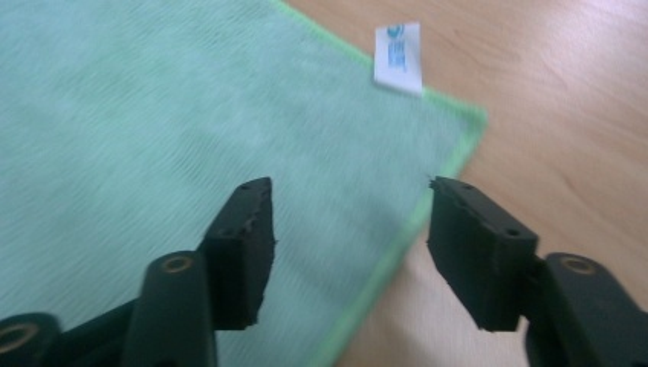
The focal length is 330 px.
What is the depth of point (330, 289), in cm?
12.0
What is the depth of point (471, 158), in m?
0.144
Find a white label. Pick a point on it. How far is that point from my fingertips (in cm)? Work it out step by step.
Where the fingertips would meet: at (349, 202), depth ≈ 11.2 cm
White label: at (398, 55), depth ≈ 16.5 cm
Ahead = object depth − fingertip depth = 16.5 − 11.2 = 5.3 cm
Right of the fingertips ≈ 2.8 cm
Down from the fingertips ≈ -7.0 cm
Total distance = √(ahead² + right² + down²) = √(5.3² + 2.8² + (-7.0)²) = 9.2 cm
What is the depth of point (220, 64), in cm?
15.6
